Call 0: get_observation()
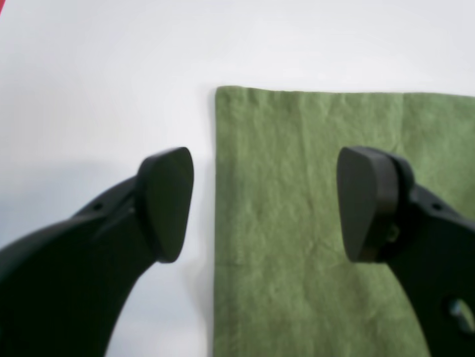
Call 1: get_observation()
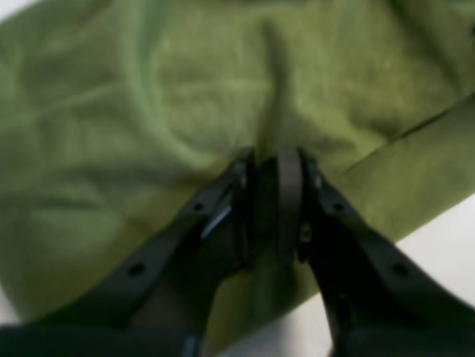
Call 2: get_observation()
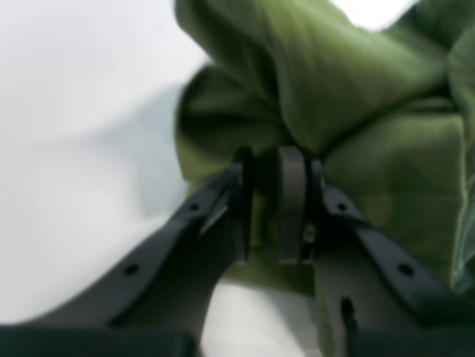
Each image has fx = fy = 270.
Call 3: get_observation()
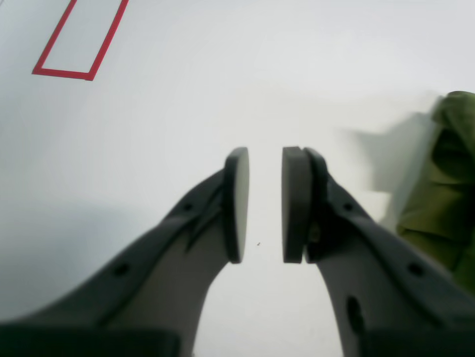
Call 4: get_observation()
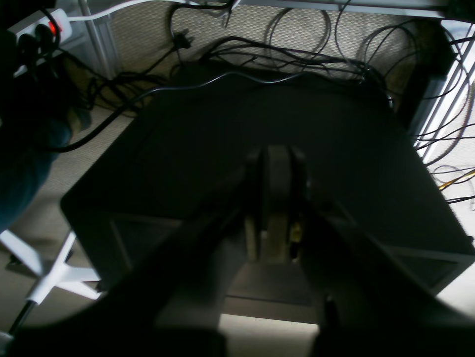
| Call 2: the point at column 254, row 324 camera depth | 131 mm |
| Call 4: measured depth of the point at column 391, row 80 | 564 mm |
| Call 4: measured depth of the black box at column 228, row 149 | 374 mm |
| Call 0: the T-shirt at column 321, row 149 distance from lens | 165 mm |
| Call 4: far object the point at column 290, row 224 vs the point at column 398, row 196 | the point at column 398, row 196 |
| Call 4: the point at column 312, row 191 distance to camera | 89 mm |
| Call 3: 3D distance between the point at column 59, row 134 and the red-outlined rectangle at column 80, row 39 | 137 mm |
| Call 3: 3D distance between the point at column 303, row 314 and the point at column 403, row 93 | 224 mm |
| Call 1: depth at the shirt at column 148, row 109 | 128 mm |
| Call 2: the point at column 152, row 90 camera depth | 175 mm |
